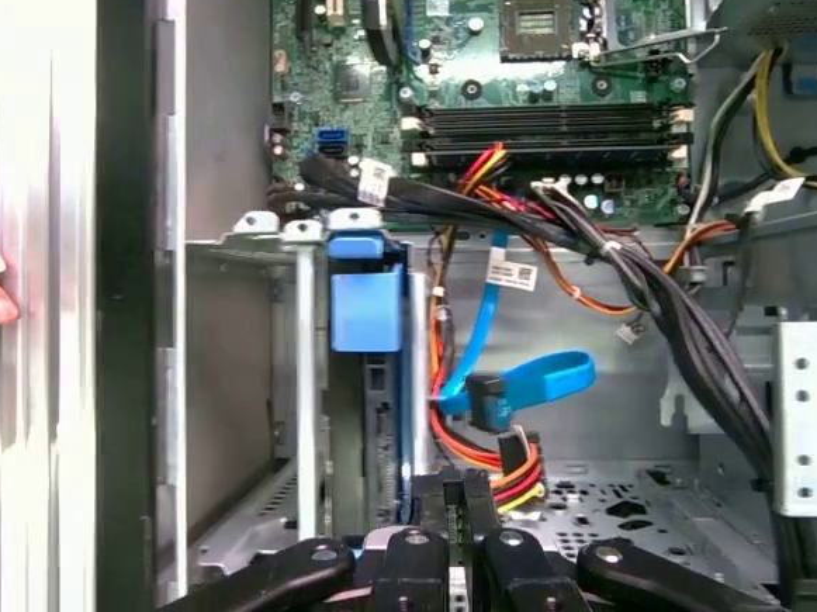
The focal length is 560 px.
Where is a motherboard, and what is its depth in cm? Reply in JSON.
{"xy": [425, 49], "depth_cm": 32.4}
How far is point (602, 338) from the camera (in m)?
0.334
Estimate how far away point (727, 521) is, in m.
0.269
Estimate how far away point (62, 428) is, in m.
0.359
